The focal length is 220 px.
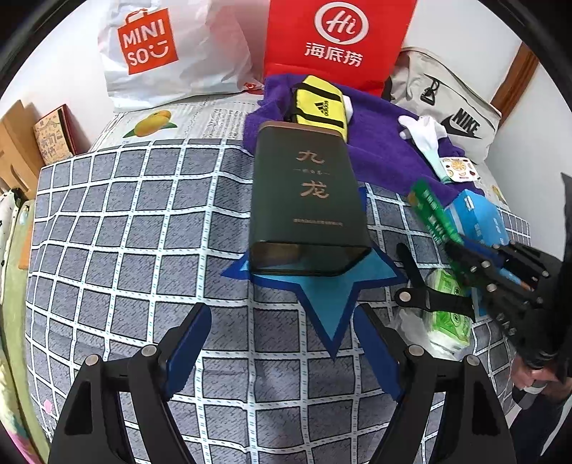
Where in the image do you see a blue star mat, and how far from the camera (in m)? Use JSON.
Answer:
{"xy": [333, 296], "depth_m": 0.176}

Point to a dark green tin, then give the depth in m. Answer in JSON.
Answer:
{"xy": [307, 200], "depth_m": 0.137}

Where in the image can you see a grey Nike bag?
(450, 111)

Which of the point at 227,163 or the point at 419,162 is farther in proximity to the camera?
the point at 419,162

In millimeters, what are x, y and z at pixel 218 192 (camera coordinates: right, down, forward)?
(-58, -51, 190)

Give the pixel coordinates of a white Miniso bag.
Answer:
[168, 50]

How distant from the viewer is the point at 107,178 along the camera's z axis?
0.182 meters

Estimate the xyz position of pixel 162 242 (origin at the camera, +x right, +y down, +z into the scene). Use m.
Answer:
(-0.104, -0.005, 0.171)

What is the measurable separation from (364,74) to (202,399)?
1.607 feet

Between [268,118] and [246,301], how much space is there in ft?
0.566

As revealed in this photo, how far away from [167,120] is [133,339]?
28.7 cm

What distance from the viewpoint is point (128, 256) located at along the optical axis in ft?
0.532

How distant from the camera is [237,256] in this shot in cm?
17.8

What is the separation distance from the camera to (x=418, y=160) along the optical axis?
275mm

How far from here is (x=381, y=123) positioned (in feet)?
1.005

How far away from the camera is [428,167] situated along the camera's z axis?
270 millimetres

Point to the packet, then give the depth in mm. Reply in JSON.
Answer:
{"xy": [431, 211], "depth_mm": 173}

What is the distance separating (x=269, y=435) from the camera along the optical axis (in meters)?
0.113

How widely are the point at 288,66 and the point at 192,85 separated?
0.167 meters

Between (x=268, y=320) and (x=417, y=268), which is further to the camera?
(x=417, y=268)

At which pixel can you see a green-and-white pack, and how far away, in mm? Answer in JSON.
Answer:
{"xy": [449, 318], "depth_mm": 147}

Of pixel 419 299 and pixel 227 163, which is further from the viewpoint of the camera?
pixel 227 163

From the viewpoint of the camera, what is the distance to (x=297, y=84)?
217 millimetres
